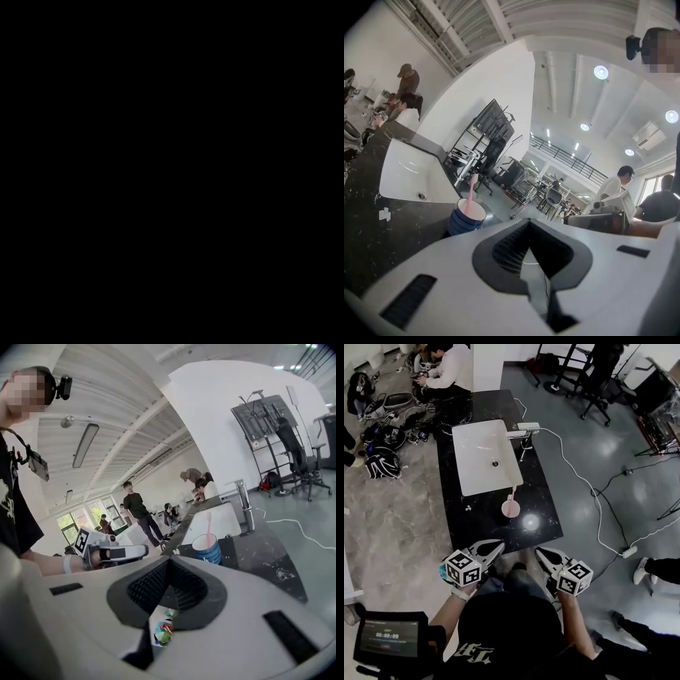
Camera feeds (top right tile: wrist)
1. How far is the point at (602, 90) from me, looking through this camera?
2.73 meters
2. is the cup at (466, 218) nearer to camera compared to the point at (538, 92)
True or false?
True
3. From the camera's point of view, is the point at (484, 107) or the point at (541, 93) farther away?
The point at (541, 93)
